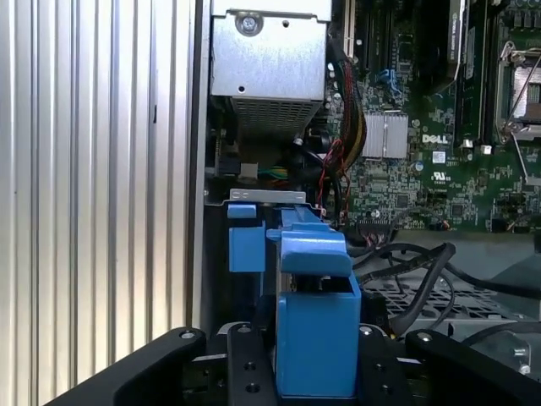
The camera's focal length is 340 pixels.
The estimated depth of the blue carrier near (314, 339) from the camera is 9.7 cm.
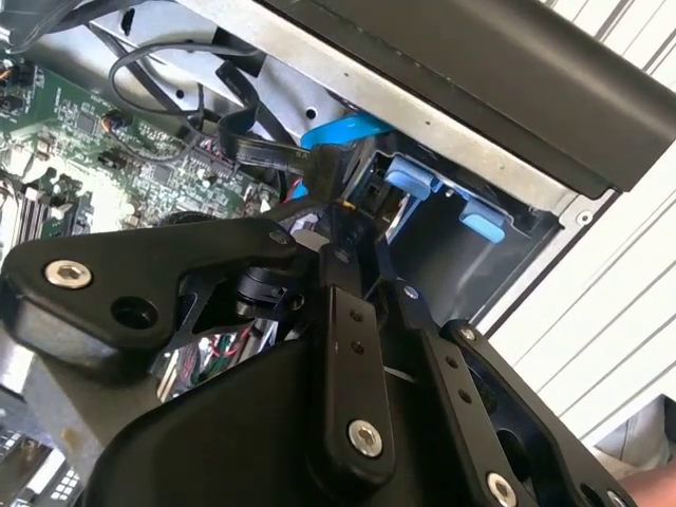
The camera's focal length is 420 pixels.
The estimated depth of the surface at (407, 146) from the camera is 14.6 cm.
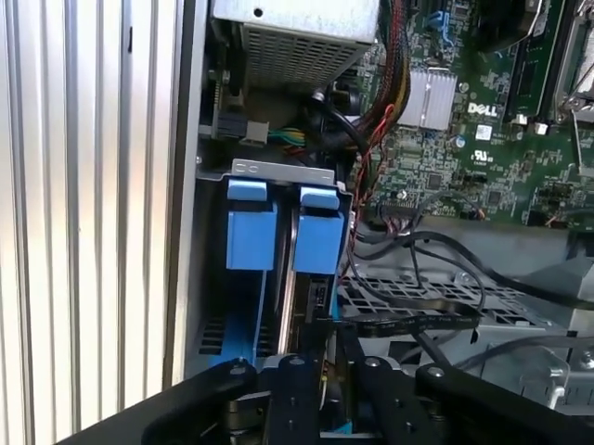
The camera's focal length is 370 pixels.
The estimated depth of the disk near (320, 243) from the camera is 16.5 cm.
